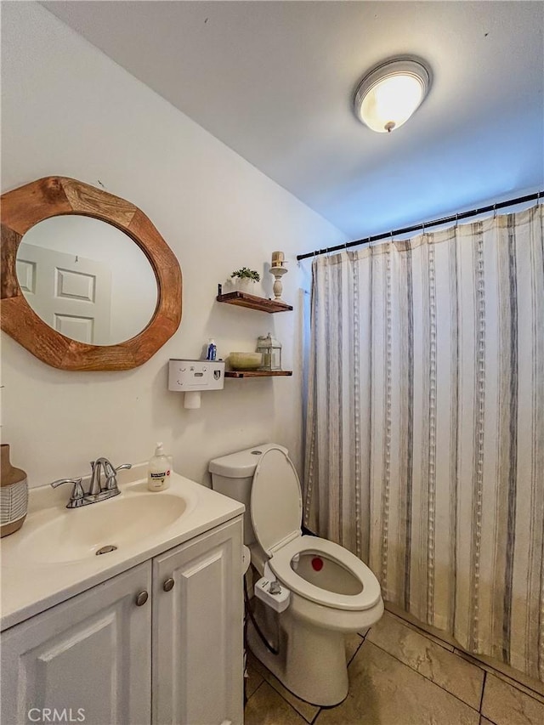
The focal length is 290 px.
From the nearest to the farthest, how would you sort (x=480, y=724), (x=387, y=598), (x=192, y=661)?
(x=192, y=661) < (x=480, y=724) < (x=387, y=598)

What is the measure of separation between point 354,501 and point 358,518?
0.10m

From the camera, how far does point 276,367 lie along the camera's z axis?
5.31ft

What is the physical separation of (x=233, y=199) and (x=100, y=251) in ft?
2.48

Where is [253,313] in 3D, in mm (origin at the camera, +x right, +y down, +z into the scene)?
(-101, -272, 1580)

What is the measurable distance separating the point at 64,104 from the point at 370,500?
210 cm

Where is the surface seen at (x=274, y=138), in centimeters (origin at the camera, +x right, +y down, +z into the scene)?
(1, -109, 139)

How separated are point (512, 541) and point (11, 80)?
2.42 meters

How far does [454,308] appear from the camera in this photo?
1.36 metres

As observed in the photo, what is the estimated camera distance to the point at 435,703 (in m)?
1.11

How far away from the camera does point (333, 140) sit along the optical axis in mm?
1396

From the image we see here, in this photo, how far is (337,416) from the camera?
169 cm

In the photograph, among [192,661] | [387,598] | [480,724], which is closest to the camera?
[192,661]

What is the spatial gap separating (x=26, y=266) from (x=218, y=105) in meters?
1.02

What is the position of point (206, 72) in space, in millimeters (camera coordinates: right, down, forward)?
(-252, -1107, 1096)

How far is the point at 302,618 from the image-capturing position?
1066mm

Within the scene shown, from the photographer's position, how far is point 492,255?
1265 mm

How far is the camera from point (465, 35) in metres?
0.96

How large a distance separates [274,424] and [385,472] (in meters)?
0.65

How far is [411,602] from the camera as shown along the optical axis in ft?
4.75

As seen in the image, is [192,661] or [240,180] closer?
[192,661]

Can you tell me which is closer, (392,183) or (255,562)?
(255,562)

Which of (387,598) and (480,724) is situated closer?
(480,724)
